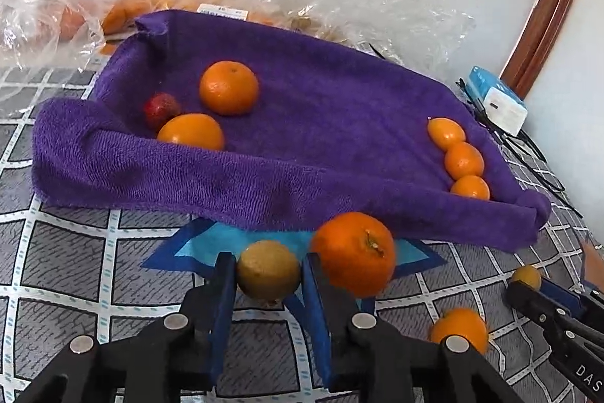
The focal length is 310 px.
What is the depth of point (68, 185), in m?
0.127
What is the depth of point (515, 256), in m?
0.200
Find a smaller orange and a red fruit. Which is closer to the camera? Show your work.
Smaller orange: at (198, 131), depth: about 15.3 cm
Red fruit: at (161, 108), depth: about 17.5 cm
Compare the depths: 15.3 < 17.5
Answer: smaller orange
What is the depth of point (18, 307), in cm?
9.1
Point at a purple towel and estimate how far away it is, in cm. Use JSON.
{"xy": [333, 138], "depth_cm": 22.8}
